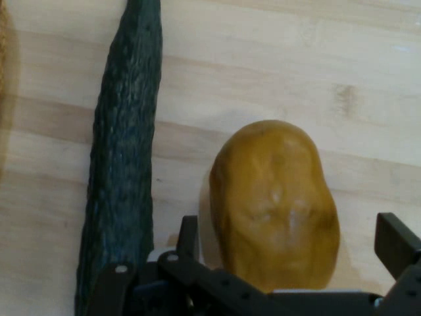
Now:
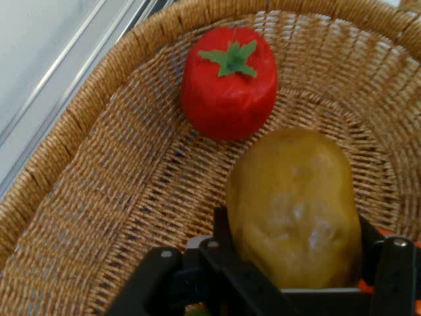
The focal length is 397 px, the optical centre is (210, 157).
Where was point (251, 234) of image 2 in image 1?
moved
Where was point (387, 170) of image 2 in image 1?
out of view
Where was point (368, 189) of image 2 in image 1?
out of view
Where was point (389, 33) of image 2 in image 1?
out of view
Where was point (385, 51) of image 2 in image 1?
out of view
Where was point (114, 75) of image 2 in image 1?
out of view
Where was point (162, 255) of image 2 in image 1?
on the gripper
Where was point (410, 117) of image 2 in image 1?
out of view
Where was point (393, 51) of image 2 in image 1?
out of view
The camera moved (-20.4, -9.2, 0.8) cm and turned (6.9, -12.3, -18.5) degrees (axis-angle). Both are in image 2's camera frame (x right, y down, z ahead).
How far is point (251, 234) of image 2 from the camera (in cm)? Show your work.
Match in image 1: it moved, so can't triangulate
Estimated depth ~ 14.3 cm
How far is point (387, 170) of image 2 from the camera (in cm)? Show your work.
Match in image 1: out of view, so can't triangulate
Estimated depth ~ 29.0 cm
